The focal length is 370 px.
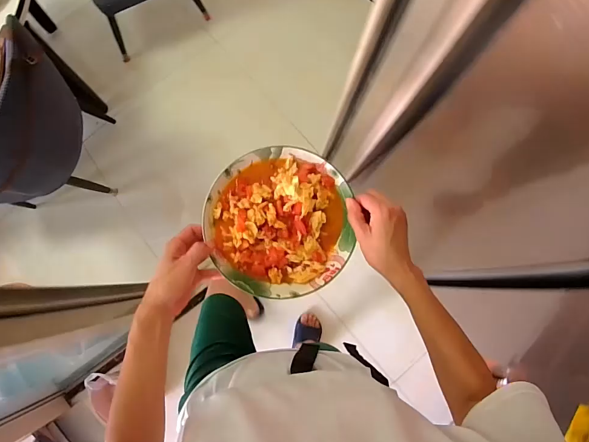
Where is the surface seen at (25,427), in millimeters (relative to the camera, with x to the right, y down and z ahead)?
(-1175, 966, 1153)

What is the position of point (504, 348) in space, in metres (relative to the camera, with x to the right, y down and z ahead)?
(1.042, 0.647, 1.557)

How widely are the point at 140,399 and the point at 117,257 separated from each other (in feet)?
4.754

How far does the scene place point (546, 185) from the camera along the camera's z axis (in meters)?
1.197

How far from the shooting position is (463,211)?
160.9 centimetres

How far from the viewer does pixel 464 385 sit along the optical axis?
417mm

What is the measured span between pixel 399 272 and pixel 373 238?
5.5 centimetres

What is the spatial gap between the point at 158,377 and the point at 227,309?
39.9cm

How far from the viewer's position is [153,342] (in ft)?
1.375

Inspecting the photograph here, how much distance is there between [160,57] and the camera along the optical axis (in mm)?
1611

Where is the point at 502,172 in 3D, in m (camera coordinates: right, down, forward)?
(0.818, -0.172, 1.289)

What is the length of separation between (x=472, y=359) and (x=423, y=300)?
105 millimetres

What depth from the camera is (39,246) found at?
1536mm

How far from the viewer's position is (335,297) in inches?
61.98

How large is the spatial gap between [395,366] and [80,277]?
157.1 centimetres

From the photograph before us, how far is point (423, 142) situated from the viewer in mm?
1693

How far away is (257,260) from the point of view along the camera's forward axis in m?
0.491
